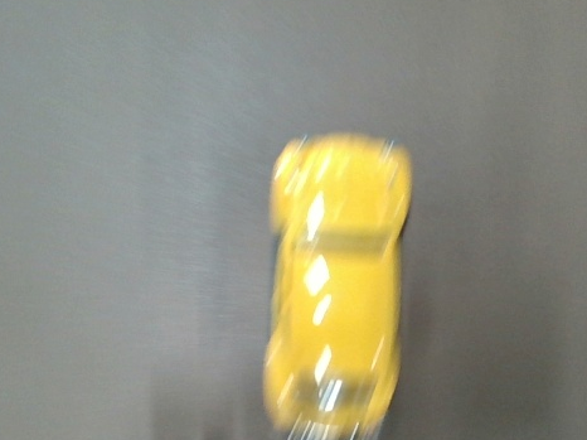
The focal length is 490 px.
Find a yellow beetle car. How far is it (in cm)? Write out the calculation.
Position in the image: (340, 185)
Endpoints: (273, 293), (398, 298)
Size in pixels = sqrt((398 - 273)**2 + (298 - 293)**2) = 125 px
True size ~ 3.5 cm
Distance from the camera = focal length * true size / size in pixels = 490 * 3.5 / 125 = 13.7 cm
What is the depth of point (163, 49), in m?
0.172
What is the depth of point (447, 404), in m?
0.182
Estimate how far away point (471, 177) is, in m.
0.178
